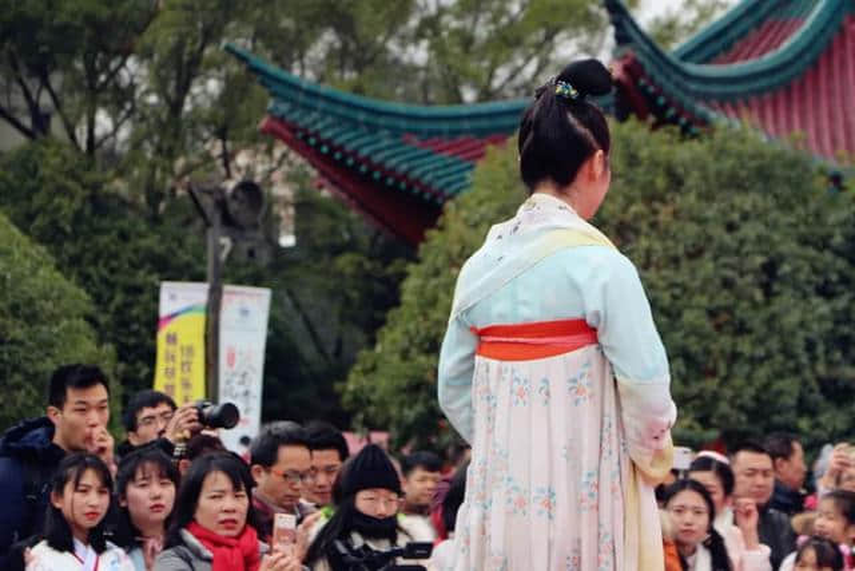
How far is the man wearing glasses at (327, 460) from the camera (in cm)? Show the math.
Edges: (322, 421), (322, 510)
True span ≈ 35.3 cm
Span in pixels = 510 - 421 = 89 px
Focal length ≈ 2890 px
Depth = focal length × true span / span in pixels = 2890 × 35.3 / 89 = 1146.3 cm
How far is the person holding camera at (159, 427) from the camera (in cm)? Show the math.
Edges: (124, 423), (200, 424)
True span ≈ 31.0 cm
Span in pixels = √((200 - 124)² + (424 - 423)²) = 76 px
Depth = focal length × true span / span in pixels = 2890 × 31.0 / 76 = 1178.8 cm
